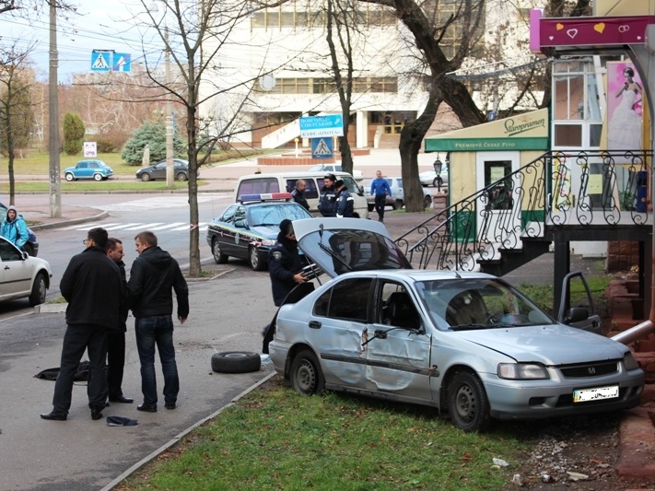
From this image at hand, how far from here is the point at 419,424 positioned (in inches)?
361

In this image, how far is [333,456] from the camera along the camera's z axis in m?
8.04

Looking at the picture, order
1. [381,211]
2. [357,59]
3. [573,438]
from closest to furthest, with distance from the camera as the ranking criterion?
[573,438]
[381,211]
[357,59]

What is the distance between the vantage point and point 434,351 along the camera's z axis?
9039mm

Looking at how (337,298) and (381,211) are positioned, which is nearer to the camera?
(337,298)

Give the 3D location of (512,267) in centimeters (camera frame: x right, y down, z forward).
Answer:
(270, 32, 1437)

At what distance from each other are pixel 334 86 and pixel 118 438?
31.9 m

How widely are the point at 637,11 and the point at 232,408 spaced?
9395 mm

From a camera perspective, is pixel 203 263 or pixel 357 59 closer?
pixel 203 263

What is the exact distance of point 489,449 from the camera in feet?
26.9

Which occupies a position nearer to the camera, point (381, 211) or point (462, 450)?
point (462, 450)

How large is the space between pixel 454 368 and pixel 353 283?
1.85 m

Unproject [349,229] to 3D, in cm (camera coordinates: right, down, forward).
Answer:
(28, -20, 1249)

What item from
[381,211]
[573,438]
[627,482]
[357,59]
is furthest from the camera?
[357,59]

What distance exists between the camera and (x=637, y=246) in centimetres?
1957

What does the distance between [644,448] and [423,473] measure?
5.85 feet

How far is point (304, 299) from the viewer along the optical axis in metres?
10.9

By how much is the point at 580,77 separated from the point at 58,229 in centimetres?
2144

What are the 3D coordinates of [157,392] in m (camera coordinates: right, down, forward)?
(-1.79, 1.55, 10.32)

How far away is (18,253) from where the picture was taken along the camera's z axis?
59.6 feet

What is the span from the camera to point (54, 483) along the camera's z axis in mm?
7476

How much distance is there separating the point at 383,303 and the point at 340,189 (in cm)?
1561

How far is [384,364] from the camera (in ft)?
31.5
